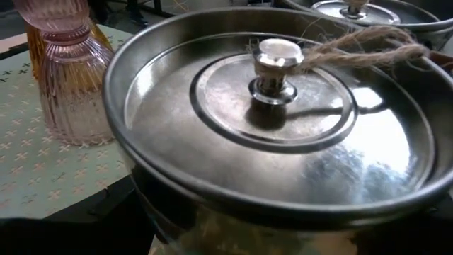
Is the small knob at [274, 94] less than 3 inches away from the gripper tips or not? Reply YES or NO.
YES
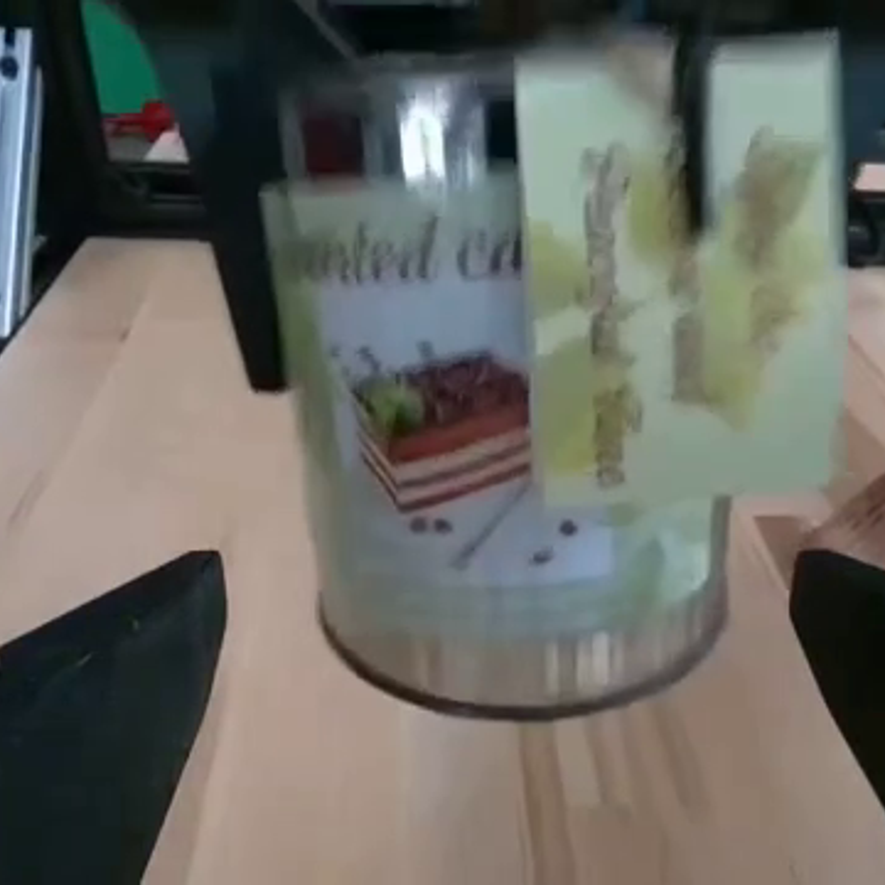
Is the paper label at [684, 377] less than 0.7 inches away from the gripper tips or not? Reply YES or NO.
NO
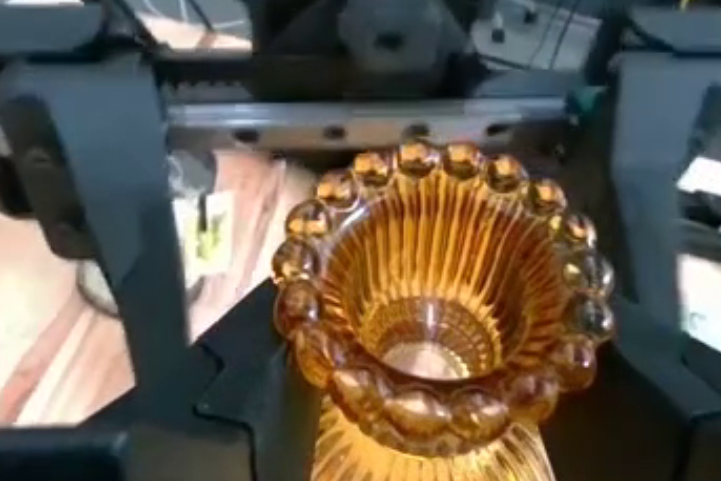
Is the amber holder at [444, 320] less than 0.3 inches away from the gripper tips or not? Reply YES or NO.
NO
